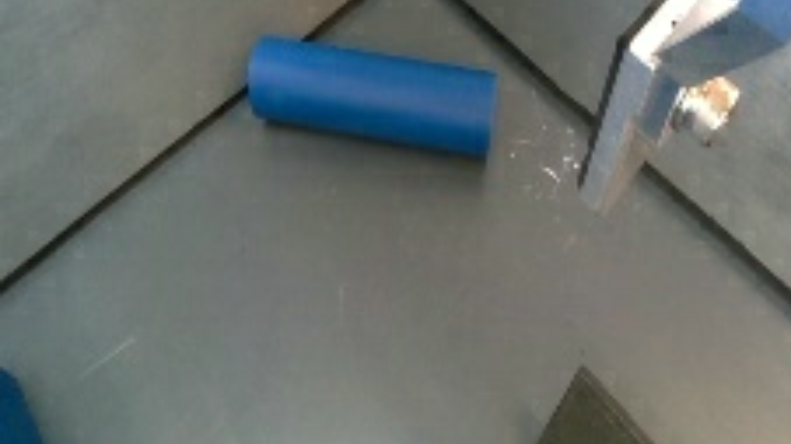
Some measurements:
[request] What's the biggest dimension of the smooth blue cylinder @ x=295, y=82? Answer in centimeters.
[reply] 14.7 centimeters
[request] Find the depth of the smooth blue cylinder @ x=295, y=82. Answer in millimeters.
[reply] 331 millimeters
